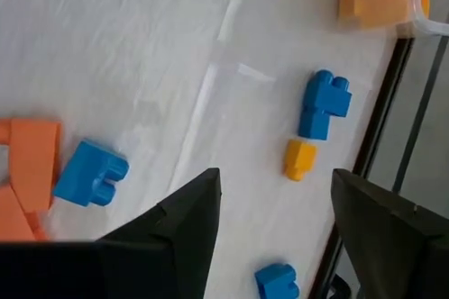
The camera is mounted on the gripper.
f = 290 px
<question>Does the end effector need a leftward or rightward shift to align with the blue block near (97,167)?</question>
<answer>Left</answer>
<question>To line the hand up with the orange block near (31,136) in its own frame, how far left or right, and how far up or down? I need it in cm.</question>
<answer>Left: 22.6 centimeters / down: 4.6 centimeters</answer>
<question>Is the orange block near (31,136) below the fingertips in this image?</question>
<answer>No</answer>
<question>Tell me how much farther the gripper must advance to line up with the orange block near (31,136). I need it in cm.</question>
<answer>Roughly 17.4 centimeters</answer>
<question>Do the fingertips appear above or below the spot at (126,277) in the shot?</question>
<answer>Above</answer>
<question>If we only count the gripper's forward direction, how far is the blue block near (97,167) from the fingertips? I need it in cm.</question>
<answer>Roughly 18.8 centimeters</answer>
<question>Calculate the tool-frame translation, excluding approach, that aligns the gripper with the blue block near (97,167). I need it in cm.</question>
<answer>Left: 17.3 centimeters / down: 8.7 centimeters</answer>
